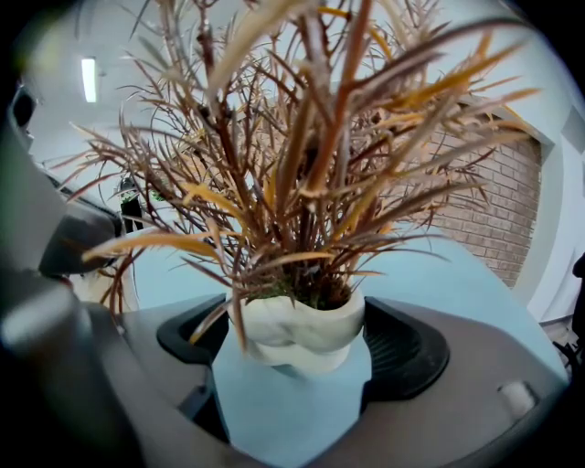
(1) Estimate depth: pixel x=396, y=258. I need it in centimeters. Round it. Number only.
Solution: 21
